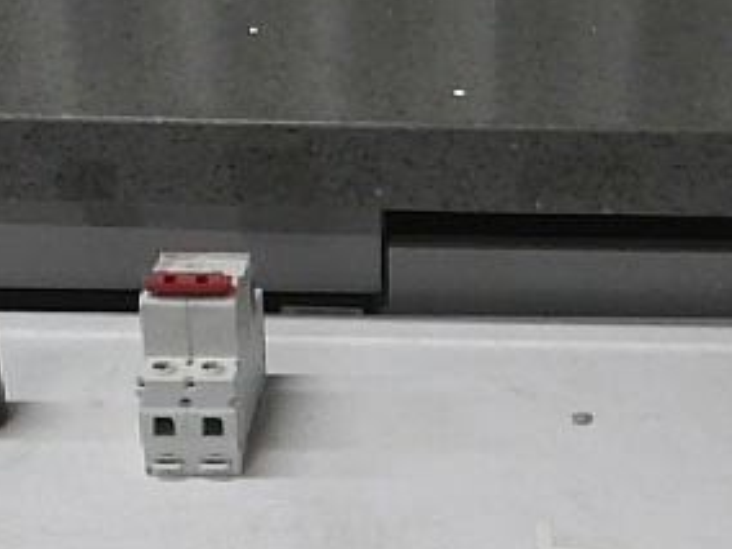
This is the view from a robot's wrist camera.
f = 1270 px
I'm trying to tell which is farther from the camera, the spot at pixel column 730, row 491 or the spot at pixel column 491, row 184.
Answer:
The spot at pixel column 491, row 184, by depth.
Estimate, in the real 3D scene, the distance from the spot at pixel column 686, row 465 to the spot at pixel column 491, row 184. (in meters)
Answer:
0.149 m or so.
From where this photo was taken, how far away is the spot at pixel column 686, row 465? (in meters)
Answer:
0.474 m from the camera.
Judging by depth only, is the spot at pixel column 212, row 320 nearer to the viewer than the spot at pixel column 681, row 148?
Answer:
Yes.
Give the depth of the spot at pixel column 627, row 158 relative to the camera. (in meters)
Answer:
Its depth is about 0.536 m.
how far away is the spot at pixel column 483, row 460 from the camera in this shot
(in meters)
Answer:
It's 0.481 m away.
